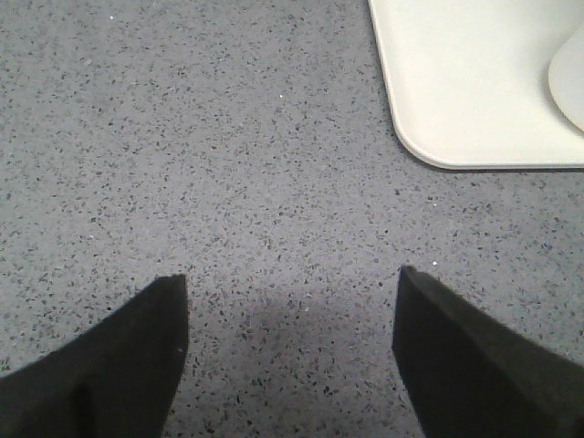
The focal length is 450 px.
shallower of pixel (111,54) and pixel (1,221): pixel (1,221)
pixel (27,326) camera depth: 21.6 centimeters
viewer distance to pixel (412,204): 26.8 centimeters
lens-to-pixel (180,93) distance: 29.0 centimeters
distance from pixel (412,204) to pixel (111,54): 21.9 centimeters
